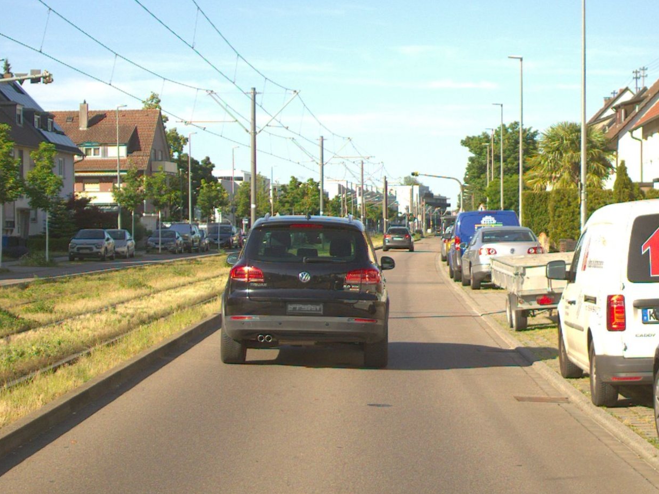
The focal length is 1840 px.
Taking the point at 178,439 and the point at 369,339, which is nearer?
the point at 178,439

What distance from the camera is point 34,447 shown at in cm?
1246

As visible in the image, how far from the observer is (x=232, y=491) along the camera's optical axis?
11.0 m

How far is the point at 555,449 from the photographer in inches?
526

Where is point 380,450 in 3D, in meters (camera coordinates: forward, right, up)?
(13.13, 0.37, -1.44)

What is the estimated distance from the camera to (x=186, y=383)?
59.3 feet

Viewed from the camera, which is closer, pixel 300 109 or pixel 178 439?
pixel 178 439

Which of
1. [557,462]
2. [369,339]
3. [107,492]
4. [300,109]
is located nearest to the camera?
[107,492]

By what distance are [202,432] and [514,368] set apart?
7.79 meters

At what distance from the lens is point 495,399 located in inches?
678

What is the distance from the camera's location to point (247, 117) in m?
76.3

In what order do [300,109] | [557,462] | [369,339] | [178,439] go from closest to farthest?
1. [557,462]
2. [178,439]
3. [369,339]
4. [300,109]

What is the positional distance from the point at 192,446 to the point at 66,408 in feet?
6.57

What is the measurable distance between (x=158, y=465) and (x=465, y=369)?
349 inches

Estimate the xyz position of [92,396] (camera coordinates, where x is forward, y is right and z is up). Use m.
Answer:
(15.39, -1.98, -1.24)

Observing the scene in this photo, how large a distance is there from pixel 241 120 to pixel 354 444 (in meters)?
63.5

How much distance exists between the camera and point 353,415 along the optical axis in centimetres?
1556

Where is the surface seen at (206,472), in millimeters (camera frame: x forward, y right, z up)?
(11648, -778, -1416)

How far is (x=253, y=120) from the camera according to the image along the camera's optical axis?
7657 centimetres

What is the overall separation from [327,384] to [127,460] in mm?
6204

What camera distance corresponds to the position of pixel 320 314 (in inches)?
756

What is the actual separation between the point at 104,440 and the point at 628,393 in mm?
4844

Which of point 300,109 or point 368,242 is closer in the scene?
point 368,242
